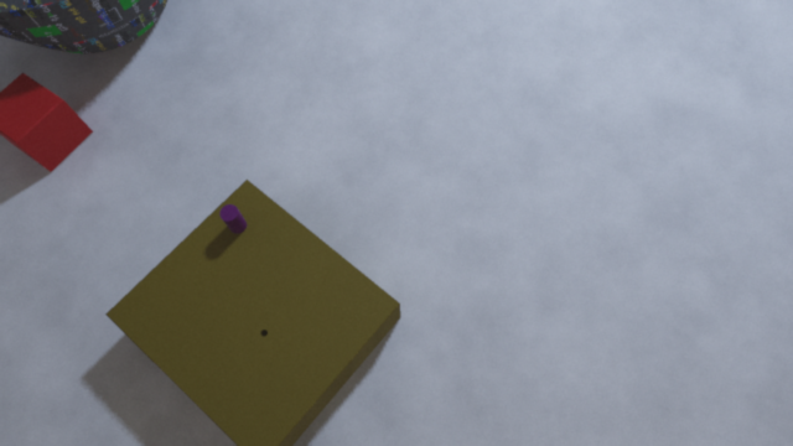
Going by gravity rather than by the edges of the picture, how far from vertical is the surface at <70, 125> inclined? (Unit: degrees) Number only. 0
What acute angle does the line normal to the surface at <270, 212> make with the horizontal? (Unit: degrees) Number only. 90
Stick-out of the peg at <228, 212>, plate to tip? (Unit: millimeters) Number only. 22
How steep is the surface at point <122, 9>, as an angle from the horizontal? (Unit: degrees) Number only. 66
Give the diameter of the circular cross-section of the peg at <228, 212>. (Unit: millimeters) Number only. 12
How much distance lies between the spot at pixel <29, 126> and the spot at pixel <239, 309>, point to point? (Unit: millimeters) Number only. 218
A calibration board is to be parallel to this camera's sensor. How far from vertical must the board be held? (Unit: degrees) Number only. 67
